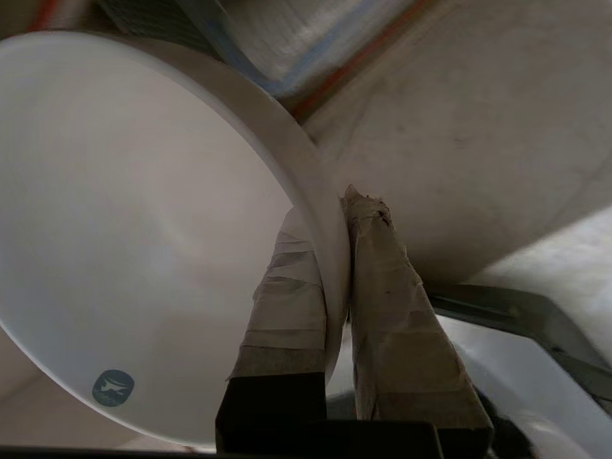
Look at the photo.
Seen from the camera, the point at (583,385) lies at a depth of 0.48 m.
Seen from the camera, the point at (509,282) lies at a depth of 0.70 m.
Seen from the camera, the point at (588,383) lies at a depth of 0.48 m.
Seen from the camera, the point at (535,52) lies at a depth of 0.58 m.
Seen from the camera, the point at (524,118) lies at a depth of 0.61 m.
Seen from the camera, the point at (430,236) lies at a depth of 0.73 m.
